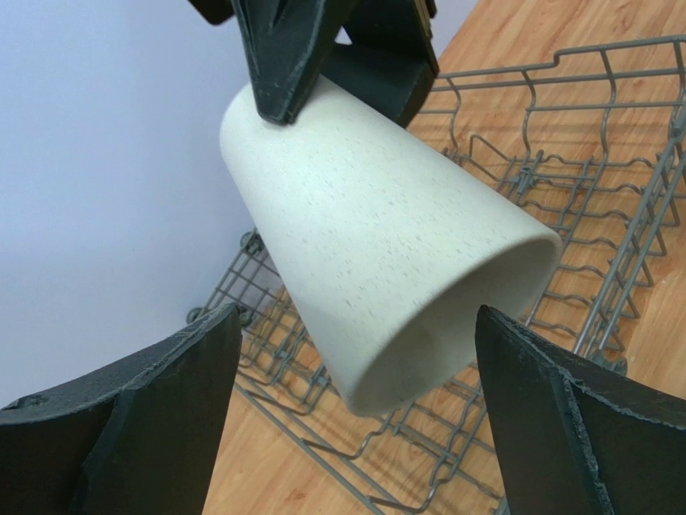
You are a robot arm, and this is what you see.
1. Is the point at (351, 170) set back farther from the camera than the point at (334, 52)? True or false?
false
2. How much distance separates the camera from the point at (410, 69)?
23.3 centimeters
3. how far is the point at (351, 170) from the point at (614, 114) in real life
44.8 centimeters
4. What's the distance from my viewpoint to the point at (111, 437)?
7.3 centimeters
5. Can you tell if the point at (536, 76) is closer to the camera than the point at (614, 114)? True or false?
false
